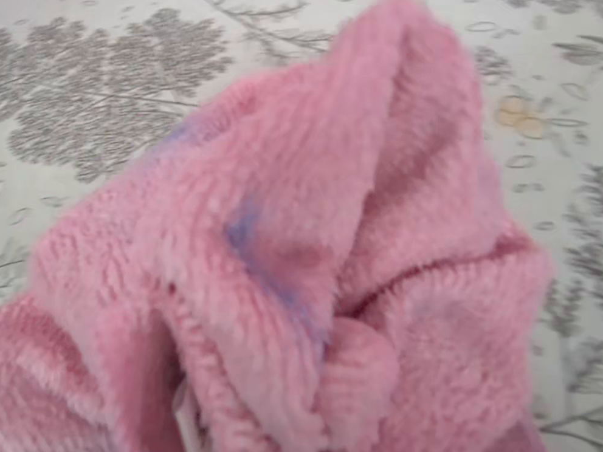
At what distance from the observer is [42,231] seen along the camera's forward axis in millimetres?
115

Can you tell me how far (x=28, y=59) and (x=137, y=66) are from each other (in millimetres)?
41

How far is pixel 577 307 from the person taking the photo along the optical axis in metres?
0.146

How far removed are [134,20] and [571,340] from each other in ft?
0.590

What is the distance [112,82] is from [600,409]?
180 mm

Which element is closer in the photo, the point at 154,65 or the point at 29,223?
the point at 29,223

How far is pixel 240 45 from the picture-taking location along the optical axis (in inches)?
6.18

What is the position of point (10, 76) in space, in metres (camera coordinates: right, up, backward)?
(-0.107, 0.052, -0.131)

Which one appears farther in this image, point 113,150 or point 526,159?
point 526,159

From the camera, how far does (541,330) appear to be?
14.0cm

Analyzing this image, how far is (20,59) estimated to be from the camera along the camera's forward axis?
134 millimetres

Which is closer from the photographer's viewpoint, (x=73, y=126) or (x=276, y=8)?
(x=73, y=126)

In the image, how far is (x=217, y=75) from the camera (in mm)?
150

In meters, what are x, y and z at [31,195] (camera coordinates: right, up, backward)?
(-0.088, 0.009, -0.118)

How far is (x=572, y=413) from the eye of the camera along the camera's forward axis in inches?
5.24

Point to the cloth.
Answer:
(270, 291)

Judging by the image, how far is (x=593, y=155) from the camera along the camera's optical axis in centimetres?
16.9

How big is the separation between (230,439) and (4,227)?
0.327 ft
